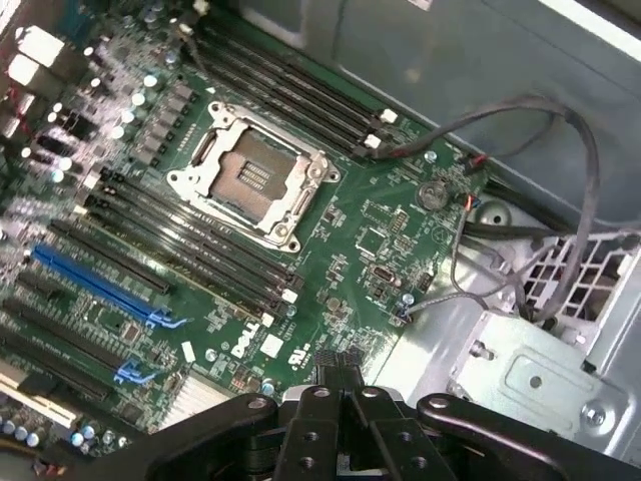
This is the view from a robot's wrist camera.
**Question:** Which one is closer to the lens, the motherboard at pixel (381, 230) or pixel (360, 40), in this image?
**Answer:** pixel (360, 40)

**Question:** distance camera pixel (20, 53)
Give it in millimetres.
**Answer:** 242

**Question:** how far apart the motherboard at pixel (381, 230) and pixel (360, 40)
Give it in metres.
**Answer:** 0.121

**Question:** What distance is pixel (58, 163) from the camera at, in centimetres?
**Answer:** 26.9

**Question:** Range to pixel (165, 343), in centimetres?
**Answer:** 27.0

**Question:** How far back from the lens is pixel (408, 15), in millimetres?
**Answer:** 188

